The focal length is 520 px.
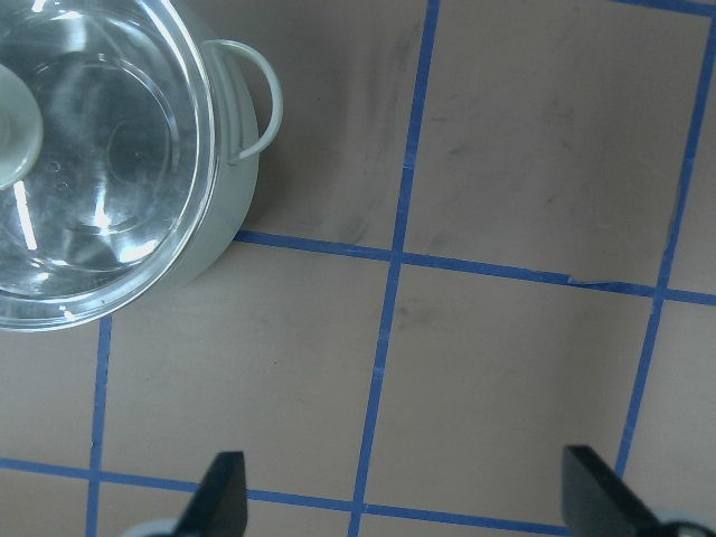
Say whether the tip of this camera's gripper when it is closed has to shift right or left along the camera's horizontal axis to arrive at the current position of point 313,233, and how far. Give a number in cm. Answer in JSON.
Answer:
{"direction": "left", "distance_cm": 5.4}

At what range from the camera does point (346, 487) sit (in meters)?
0.477

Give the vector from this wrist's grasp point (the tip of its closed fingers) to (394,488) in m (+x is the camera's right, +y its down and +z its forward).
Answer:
(0.017, 0.146, 0.318)

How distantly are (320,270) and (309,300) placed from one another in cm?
2.8

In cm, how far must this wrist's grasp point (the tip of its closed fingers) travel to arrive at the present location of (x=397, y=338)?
29.9

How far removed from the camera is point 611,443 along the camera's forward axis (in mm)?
475

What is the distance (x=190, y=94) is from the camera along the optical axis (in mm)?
302

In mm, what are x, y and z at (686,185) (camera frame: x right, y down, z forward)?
(277, -69, 443)

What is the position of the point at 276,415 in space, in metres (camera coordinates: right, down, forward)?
(-0.079, 0.136, 0.466)

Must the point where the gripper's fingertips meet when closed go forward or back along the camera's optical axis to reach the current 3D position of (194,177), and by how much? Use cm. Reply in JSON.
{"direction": "forward", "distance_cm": 14.9}

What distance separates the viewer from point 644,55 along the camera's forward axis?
0.427 m

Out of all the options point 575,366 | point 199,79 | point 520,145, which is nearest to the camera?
point 199,79

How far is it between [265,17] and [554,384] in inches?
15.78

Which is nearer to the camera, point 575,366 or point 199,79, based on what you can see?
point 199,79

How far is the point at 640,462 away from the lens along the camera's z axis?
0.479m

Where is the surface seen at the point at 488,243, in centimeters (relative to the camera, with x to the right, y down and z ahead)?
(10.7, -1.9, 44.7)

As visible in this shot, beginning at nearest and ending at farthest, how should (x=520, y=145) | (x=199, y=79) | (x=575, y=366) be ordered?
(x=199, y=79)
(x=520, y=145)
(x=575, y=366)

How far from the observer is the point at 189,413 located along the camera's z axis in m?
0.464

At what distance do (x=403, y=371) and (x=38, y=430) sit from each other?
13.13 inches

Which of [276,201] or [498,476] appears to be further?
[498,476]

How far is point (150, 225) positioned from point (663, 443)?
486 mm

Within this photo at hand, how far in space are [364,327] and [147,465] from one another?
0.776 ft

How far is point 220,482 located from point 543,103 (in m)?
0.404

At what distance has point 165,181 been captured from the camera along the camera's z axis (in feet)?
1.253

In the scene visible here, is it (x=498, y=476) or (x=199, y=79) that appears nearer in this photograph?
(x=199, y=79)

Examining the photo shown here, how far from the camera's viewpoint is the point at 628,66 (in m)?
0.428

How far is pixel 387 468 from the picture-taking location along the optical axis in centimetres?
47.5
